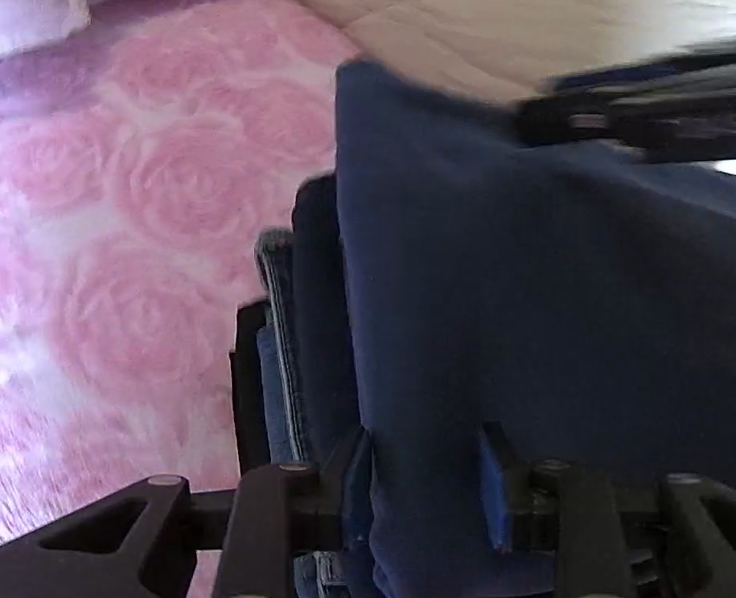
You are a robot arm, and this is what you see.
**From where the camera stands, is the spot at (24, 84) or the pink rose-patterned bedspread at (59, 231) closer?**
The pink rose-patterned bedspread at (59, 231).

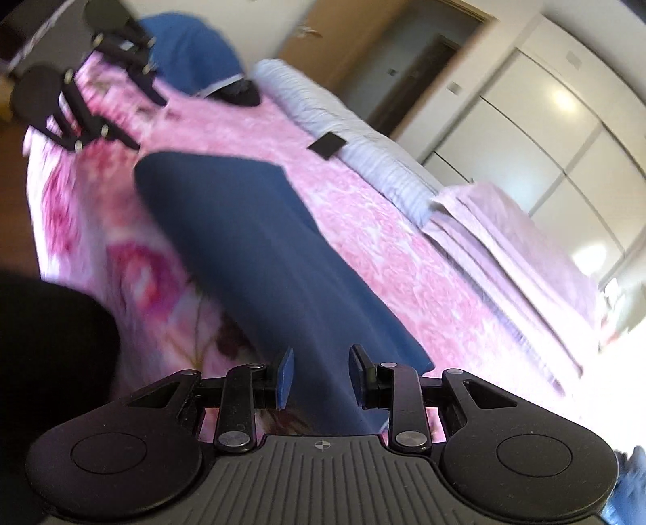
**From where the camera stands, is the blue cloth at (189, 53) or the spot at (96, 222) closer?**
The spot at (96, 222).

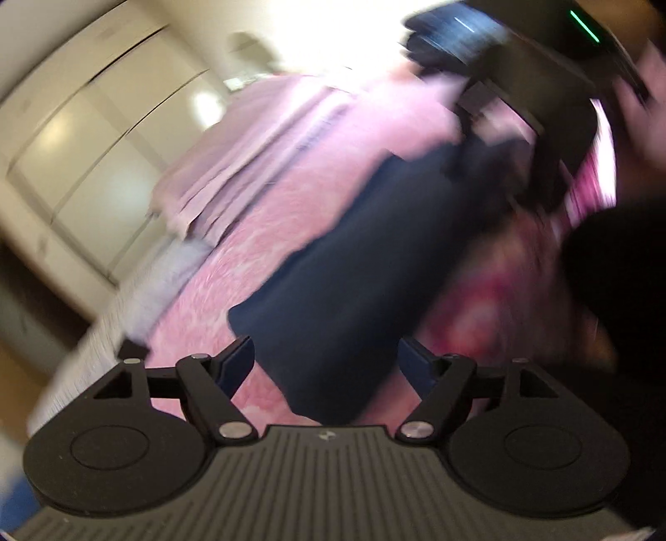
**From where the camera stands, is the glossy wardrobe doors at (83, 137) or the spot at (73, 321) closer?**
The glossy wardrobe doors at (83, 137).

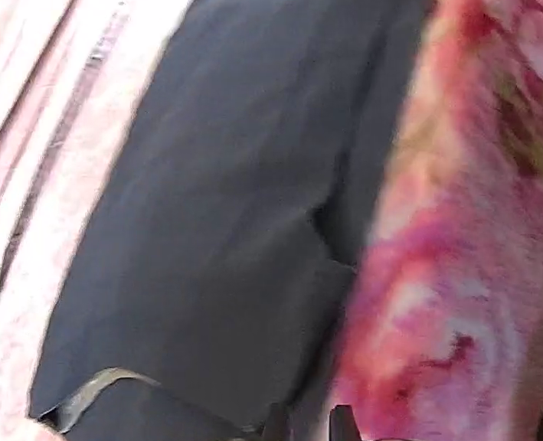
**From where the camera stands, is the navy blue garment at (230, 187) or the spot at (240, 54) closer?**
The navy blue garment at (230, 187).

